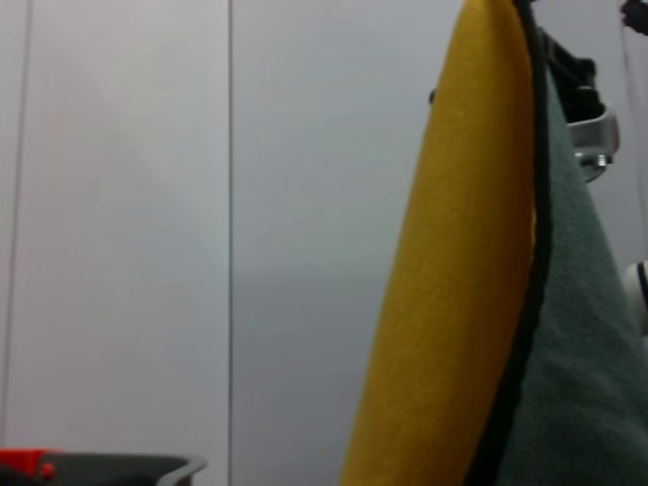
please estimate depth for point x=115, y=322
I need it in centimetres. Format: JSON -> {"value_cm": 65.3}
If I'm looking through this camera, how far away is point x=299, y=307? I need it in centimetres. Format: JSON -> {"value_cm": 87.4}
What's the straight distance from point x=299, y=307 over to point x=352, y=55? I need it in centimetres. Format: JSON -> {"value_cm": 37.4}
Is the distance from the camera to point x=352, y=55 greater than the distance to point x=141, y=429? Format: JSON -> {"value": true}
